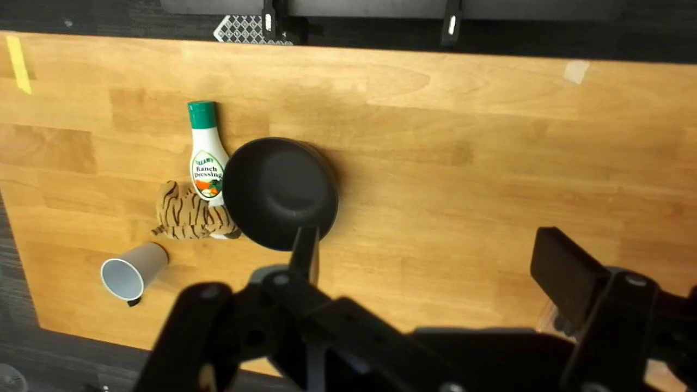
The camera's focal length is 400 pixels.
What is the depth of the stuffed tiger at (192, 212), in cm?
58.4
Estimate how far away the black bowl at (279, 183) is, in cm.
59.3
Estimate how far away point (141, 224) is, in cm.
71.2
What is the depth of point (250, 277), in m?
0.700
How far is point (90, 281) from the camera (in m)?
0.792
